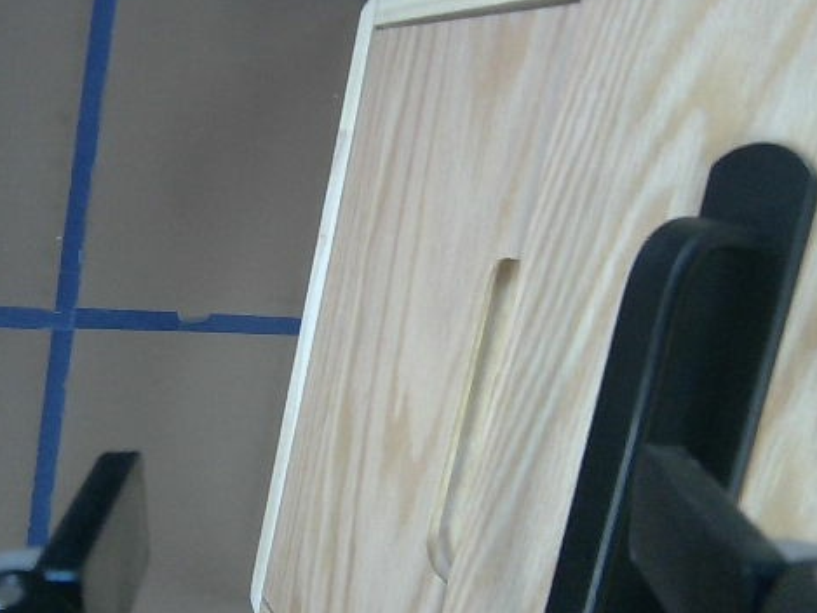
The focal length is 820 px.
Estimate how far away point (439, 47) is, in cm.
34.5
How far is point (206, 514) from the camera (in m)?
0.433
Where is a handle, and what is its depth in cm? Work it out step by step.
Pixel: (711, 279)
Endpoints: (596, 404), (749, 445)
Size in pixels = sqrt((749 - 596)^2 + (445 - 404)^2) = 158 px
Real size ≈ 3.7 cm
Distance = focal length * real size / size in pixels = 820 * 3.7 / 158 = 19.2 cm
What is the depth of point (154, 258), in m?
0.392
